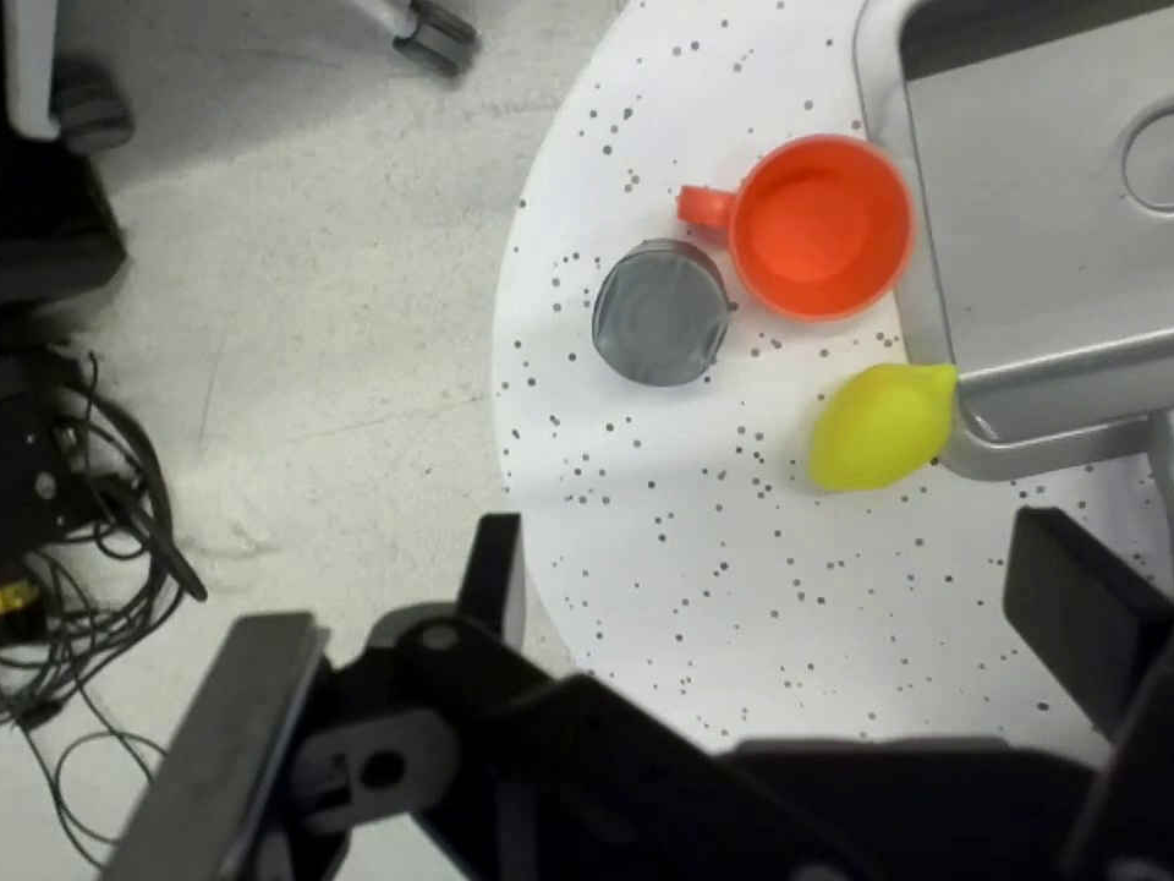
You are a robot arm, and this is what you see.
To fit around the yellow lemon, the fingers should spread 5 cm.
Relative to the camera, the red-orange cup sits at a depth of 30 cm.
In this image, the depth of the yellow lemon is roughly 30 cm.
